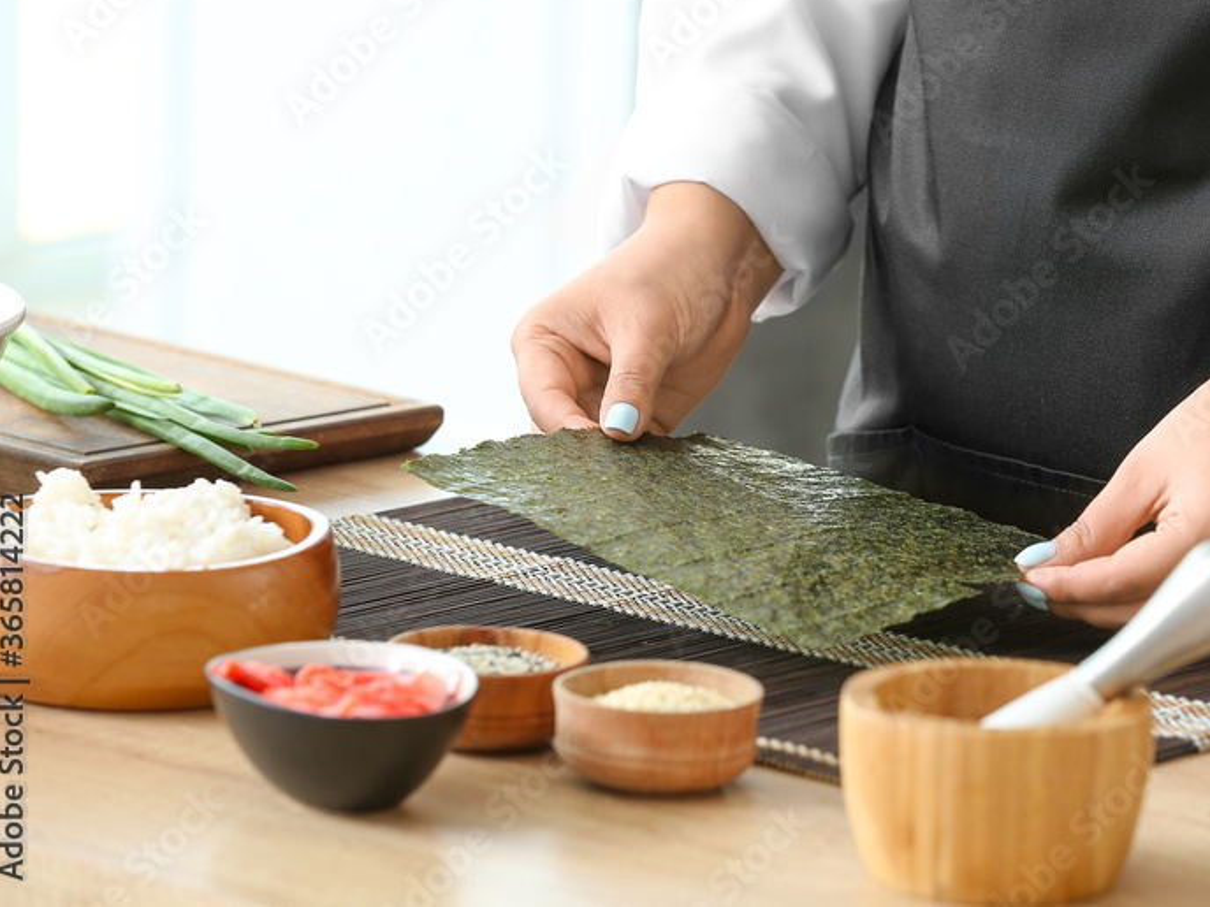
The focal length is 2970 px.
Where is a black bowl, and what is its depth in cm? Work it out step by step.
Position in the image: (345, 744)
Edge pixels: (222, 719), (458, 730)
Apparent span = sqrt((458 - 222)^2 + (730 - 719)^2) = 236 px
Physical span: about 7.8 cm
Depth = focal length * physical span / apparent span = 2970 * 7.8 / 236 = 98.2 cm
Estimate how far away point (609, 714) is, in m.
1.022
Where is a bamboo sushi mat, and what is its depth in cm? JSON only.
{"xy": [801, 682], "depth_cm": 115.6}
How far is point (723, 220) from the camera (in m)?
1.503
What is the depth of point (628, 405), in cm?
136.5
